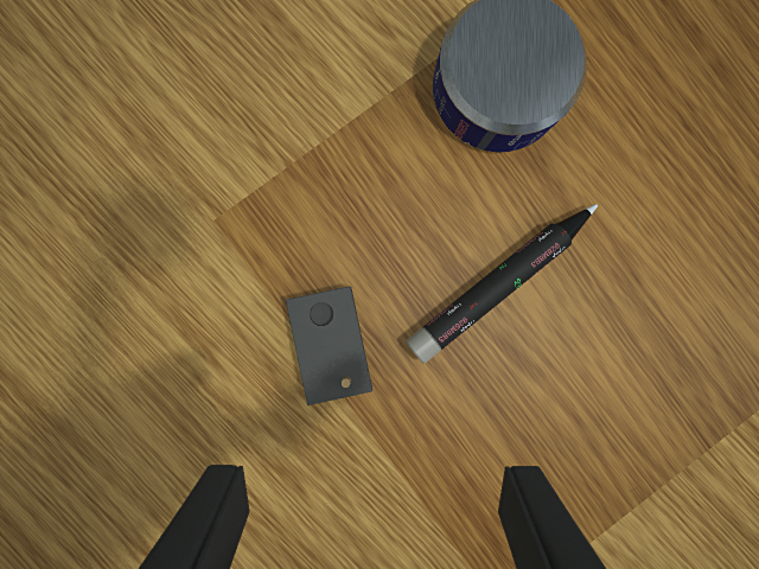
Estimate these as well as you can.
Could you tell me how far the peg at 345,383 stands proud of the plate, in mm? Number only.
7
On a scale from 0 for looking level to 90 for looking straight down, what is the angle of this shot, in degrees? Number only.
88
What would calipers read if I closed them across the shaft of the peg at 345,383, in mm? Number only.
5
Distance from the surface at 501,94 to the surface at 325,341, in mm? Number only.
174
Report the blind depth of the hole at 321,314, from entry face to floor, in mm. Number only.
5
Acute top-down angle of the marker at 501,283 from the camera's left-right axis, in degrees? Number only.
39
